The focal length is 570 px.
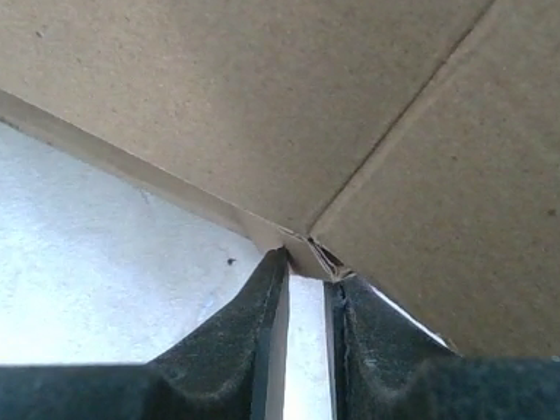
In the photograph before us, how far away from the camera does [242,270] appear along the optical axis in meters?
0.198

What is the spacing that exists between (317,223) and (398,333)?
0.95 inches

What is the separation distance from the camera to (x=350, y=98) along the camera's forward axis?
3.46 inches

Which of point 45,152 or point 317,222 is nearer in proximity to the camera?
point 317,222

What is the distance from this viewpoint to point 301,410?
197mm

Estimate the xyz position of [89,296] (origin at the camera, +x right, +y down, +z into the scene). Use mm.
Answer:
(-61, 28, 187)

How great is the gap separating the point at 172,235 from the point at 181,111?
10.3 cm

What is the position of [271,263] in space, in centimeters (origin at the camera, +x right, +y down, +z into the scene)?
(-0.2, 1.2, 13.1)

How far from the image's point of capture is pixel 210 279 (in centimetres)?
19.5

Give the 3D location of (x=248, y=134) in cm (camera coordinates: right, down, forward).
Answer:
(-0.5, -1.2, 9.6)

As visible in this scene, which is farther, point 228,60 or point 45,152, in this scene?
point 45,152

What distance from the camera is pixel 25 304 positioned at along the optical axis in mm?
183

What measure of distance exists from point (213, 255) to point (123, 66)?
0.356ft

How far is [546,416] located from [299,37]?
6.6 cm

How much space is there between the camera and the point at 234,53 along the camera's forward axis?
3.47 inches

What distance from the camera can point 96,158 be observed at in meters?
0.181

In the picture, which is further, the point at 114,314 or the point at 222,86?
the point at 114,314

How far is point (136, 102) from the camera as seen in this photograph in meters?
0.098

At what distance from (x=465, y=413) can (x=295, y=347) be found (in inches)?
6.72

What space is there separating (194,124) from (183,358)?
38 millimetres

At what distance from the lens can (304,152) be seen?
0.095 meters
